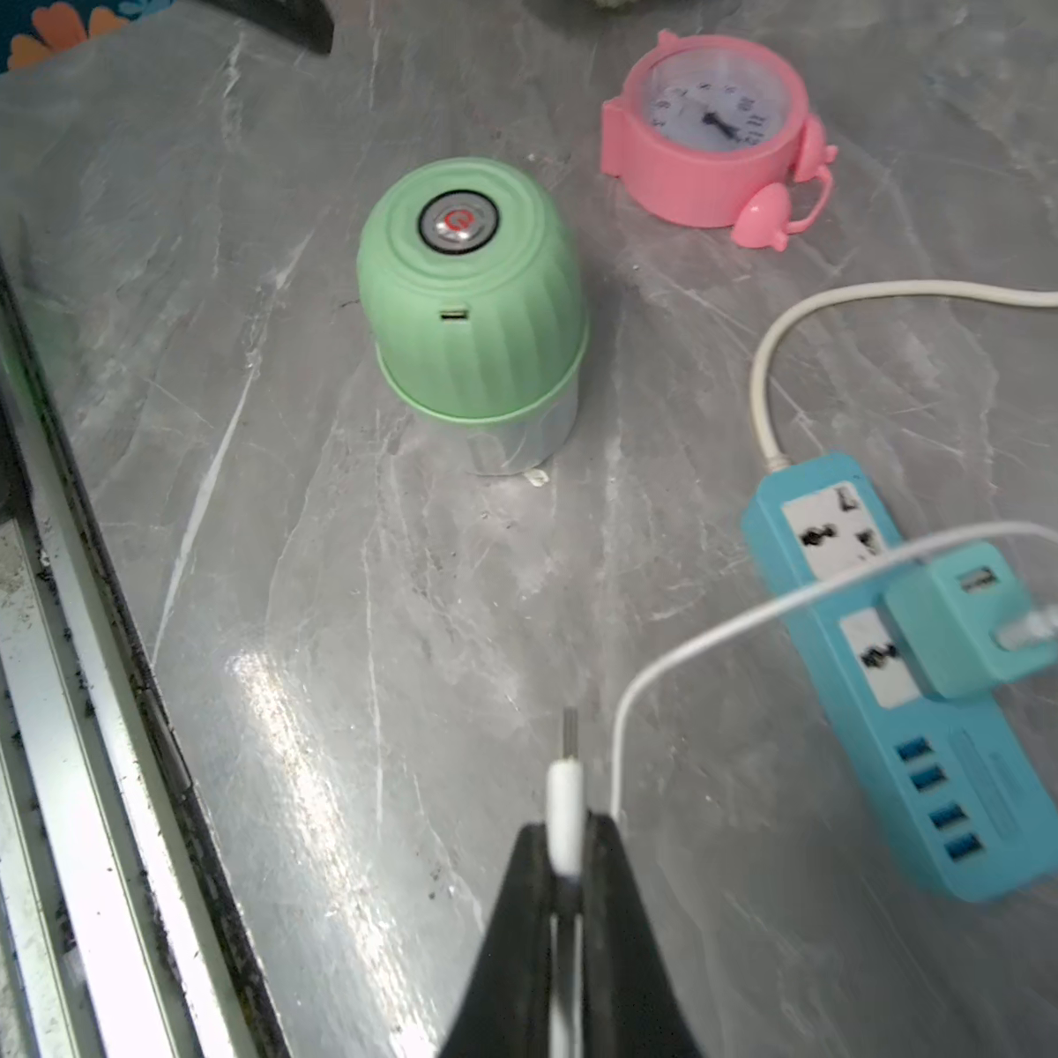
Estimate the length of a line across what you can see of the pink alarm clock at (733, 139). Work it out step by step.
Physical size ≈ 13.9 cm
Edges: (615, 98), (830, 173)
Size in the image = √((830 − 615)² + (173 − 98)²) = 228 px
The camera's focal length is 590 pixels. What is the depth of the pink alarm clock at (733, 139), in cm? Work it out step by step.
Depth = focal length × physical size / size in the image = 590 × 13.9 / 228 = 36.0 cm
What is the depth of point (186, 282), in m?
0.359
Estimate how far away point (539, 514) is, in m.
0.291
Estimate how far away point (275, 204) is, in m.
0.380
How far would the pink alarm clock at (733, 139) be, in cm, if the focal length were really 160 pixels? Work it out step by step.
Depth = focal length × physical size / size in the image = 160 × 13.9 / 228 = 9.8 cm
